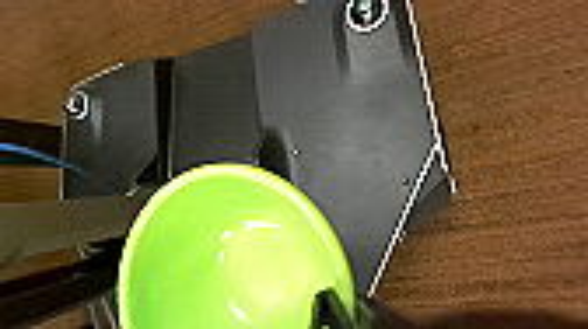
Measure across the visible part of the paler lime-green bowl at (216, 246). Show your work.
Real span: about 9.9 cm
Edges: (127, 246), (337, 246)
Span in the image = 337 - 127 = 210 px
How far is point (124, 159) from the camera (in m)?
0.548
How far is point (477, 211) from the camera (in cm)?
60.4
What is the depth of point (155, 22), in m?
0.883
